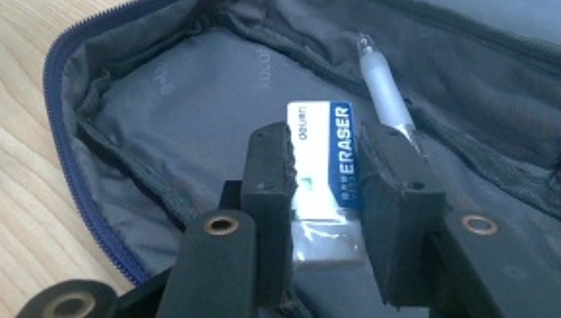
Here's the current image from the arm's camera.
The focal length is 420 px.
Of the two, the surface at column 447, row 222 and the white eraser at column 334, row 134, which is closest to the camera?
The surface at column 447, row 222 is the nearer one.
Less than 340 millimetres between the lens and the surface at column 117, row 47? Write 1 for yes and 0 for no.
1
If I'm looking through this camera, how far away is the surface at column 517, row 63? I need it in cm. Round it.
About 15 centimetres from the camera.
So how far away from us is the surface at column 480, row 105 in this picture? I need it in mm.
The depth is 166 millimetres.
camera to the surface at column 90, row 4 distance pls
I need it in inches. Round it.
10 inches, roughly.
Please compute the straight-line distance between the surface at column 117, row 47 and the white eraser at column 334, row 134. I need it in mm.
roughly 126 millimetres
